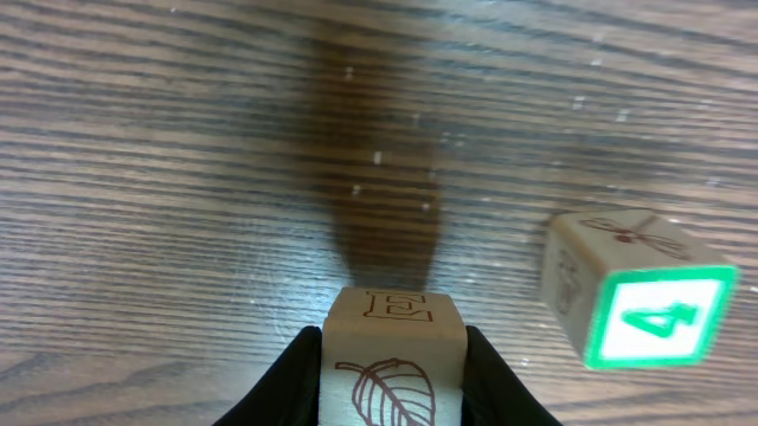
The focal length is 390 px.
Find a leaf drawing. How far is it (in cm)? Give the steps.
Position in the image: (393, 392)
Edge pixels: (353, 392), (432, 392)
Size in pixels = 432 - 353 = 79 px
True size ~ 1.7 cm
Depth = focal length * true size / size in pixels = 390 * 1.7 / 79 = 8.4 cm
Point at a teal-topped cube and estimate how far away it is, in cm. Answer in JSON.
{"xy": [637, 283], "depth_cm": 8.6}
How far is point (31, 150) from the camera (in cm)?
10.2
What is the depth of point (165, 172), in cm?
10.5
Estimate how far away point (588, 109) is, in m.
0.099
